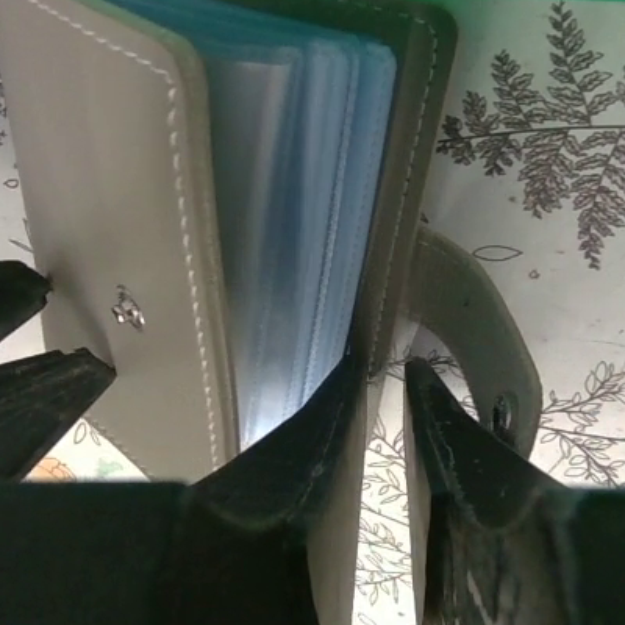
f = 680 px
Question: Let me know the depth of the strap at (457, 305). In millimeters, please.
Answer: ~137 mm

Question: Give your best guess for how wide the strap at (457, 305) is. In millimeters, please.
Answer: ~15 mm

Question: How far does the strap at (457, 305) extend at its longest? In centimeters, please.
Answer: ~4.1 cm

